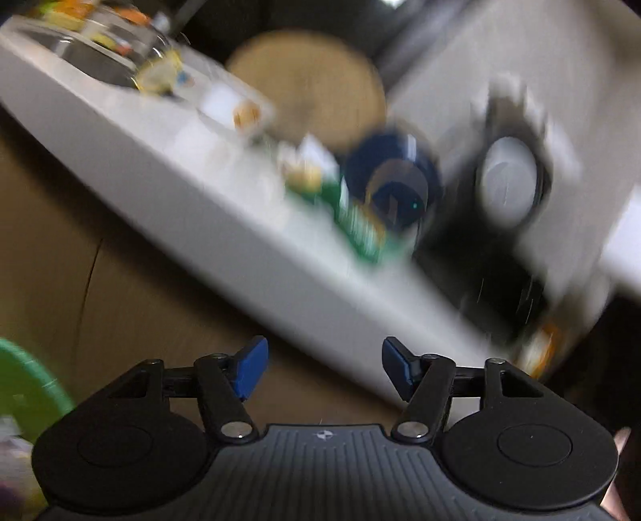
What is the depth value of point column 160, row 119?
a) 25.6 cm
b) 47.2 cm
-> a
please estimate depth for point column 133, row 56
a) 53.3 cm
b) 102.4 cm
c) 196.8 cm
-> a
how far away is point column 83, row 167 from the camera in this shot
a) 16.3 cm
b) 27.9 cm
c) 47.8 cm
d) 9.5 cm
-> a
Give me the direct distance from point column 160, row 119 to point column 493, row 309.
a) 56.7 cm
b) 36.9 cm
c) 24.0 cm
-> a
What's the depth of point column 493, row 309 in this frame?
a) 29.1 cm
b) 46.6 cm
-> b
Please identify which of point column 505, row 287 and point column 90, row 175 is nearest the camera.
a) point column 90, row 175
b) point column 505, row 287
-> a
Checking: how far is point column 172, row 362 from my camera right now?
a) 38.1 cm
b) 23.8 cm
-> b
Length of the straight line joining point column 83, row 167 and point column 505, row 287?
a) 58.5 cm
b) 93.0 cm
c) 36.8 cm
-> a
